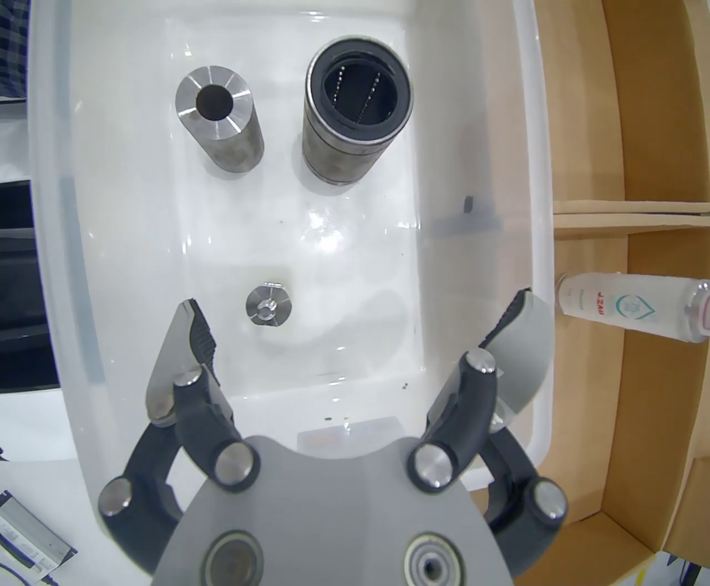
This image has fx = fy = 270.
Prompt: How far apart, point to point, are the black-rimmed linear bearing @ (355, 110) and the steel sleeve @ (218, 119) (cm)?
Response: Roughly 7.6 cm in a straight line.

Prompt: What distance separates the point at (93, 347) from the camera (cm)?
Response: Its depth is about 17.4 cm.

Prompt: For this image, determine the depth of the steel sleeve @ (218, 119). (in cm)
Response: 13.5 cm from the camera.

